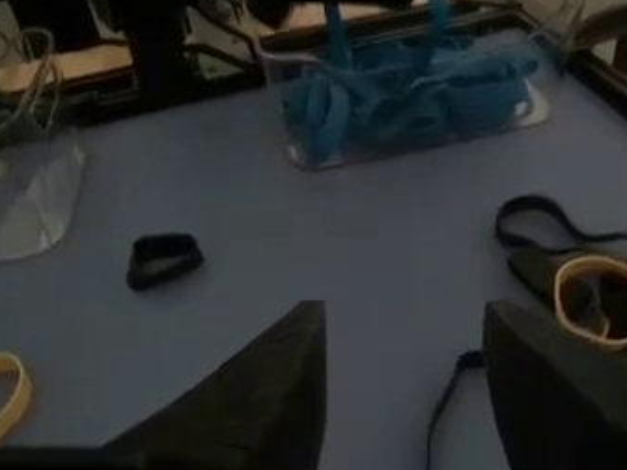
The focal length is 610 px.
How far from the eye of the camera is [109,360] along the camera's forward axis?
0.372m

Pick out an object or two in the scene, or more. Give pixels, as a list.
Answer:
- band [333, 28]

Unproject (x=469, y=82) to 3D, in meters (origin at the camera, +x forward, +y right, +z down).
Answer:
(0.479, 0.126, -0.122)

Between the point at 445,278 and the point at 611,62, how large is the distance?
33.4 cm

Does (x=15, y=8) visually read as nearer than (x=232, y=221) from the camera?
No

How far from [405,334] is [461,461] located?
0.272 ft

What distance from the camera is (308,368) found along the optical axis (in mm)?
82

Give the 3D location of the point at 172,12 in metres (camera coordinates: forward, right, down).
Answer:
(0.541, -0.124, -0.197)

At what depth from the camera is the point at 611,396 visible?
0.222 feet

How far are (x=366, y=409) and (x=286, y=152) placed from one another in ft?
0.831

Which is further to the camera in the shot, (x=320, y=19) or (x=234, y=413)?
(x=320, y=19)

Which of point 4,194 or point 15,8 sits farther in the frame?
point 15,8

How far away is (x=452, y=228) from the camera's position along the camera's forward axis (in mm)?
419

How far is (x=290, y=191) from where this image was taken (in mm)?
472

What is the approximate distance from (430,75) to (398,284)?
186 mm

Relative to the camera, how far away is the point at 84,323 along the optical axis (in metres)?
0.398

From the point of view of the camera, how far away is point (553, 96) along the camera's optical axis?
525mm

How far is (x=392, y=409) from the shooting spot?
32.3 cm
